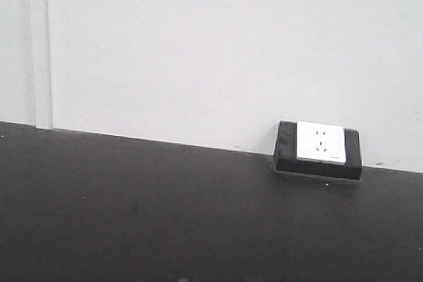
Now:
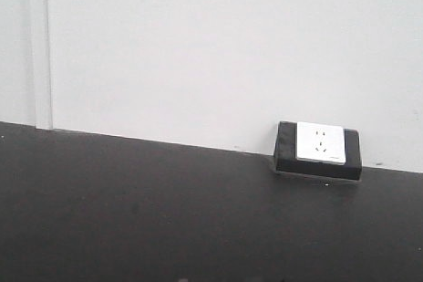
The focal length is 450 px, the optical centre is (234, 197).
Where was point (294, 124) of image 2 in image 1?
[295, 124]
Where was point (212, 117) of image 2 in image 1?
[213, 117]
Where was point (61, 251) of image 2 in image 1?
[61, 251]
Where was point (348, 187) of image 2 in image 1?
[348, 187]
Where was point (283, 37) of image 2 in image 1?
[284, 37]
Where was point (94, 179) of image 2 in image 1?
[94, 179]
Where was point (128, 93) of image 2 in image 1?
[128, 93]
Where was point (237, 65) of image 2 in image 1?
[237, 64]
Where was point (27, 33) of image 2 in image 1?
[28, 33]
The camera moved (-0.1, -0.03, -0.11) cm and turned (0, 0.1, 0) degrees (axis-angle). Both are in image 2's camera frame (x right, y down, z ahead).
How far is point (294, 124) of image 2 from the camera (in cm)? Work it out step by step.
Same point in image 1: (295, 124)
Lens distortion: small
With the camera's turn undone = (295, 124) rotated by (0, -0.1, 0) degrees = (294, 124)
Disparity in x = 294 - 294 = 0 px, too small to triangulate
Estimated depth ≈ 81.9 cm
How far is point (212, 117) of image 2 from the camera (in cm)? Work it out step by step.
Same point in image 1: (213, 117)
Lens distortion: small
With the camera's turn undone = (213, 117) rotated by (0, -0.1, 0) degrees = (212, 117)
Disparity in x = 212 - 212 = 0 px, too small to triangulate
Estimated depth ≈ 83.2 cm
